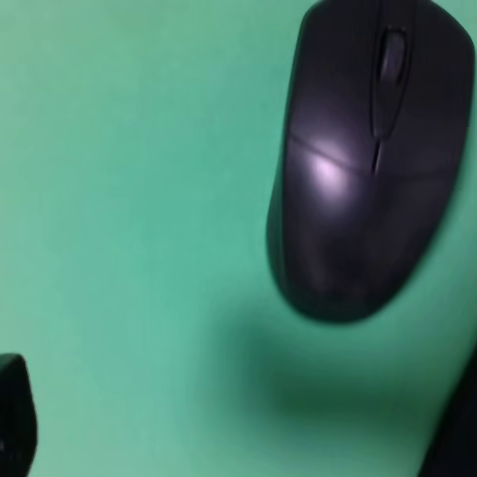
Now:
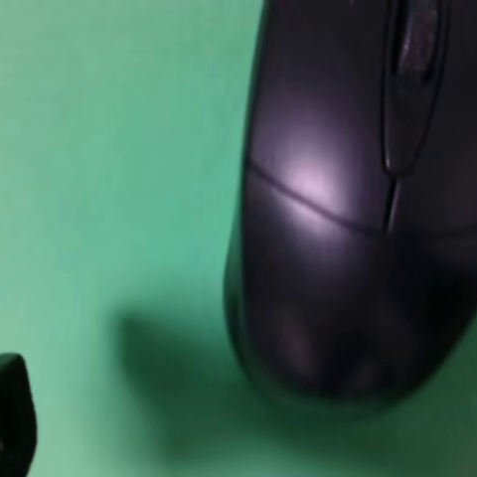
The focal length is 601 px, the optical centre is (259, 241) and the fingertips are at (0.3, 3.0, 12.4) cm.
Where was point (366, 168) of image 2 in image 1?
[361, 135]
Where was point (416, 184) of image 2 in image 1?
[393, 144]
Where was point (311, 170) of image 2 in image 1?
[327, 136]
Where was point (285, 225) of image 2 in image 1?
[311, 171]
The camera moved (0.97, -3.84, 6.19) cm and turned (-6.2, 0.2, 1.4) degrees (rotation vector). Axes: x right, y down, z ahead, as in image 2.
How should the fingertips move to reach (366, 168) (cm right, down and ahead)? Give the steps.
In image 1: (361, 135)
Lens distortion: small
Without the rotation = (361, 135) rotated by (6.2, -0.2, -1.4) degrees = (358, 64)
Parallax in y = 64 - 168 = -104 px
Pixels from centre = 64 - 241 = -177 px
Depth = (focal length × move down - pixels from centre × move ahead) / parallax = (601 × (-3.84) - (-177) × 6.19) / (-104) = (-2307.84 - (-1095.63)) / (-104) = -1212.21 / (-104) = 11.7 cm
Right of the camera = (x - centre x) × depth / focal length = (366 - 259) × 11.7 / 601 = 2.1 cm
Down from the camera = (y - centre y) × depth / focal length = (168 - 241) × 11.7 / 601 = -1.4 cm
Offset = (right, down, depth) - fingertips = (2.1, -1.4, 11.7) - (0.3, 3.0, 12.4) = (1.8, -4.4, -0.7) cm
Between the fingers? no
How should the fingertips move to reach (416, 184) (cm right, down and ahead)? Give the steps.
In image 1: (393, 144)
Lens distortion: small
Without the rotation = (393, 144) rotated by (6.2, -0.2, -1.4) degrees = (391, 73)
Parallax in y = 73 - 184 = -111 px
Pixels from centre = 73 - 241 = -168 px
Depth = (focal length × move down - pixels from centre × move ahead) / parallax = (601 × (-3.84) - (-168) × 6.19) / (-111) = (-2307.84 - (-1039.92)) / (-111) = -1267.92 / (-111) = 11.4 cm
Right of the camera = (x - centre x) × depth / focal length = (416 - 259) × 11.4 / 601 = 3.0 cm
Down from the camera = (y - centre y) × depth / focal length = (184 - 241) × 11.4 / 601 = -1.1 cm
Offset = (right, down, depth) - fingertips = (3.0, -1.1, 11.4) - (0.3, 3.0, 12.4) = (2.7, -4.1, -1.0) cm
Between the fingers? no
